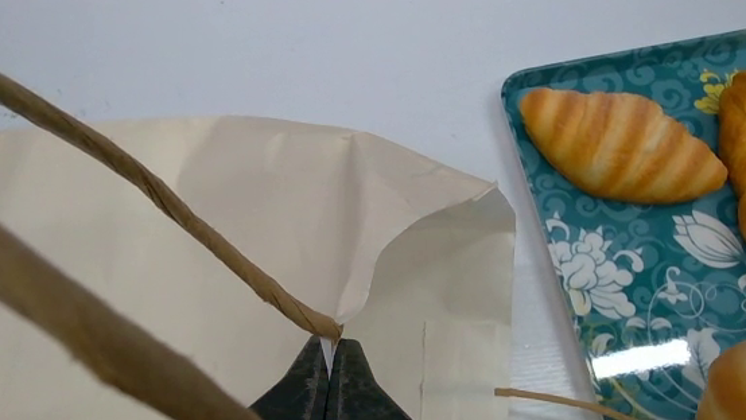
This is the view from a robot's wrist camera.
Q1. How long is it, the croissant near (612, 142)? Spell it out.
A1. one hundred thirteen millimetres

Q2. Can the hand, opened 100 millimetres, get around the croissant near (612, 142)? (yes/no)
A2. yes

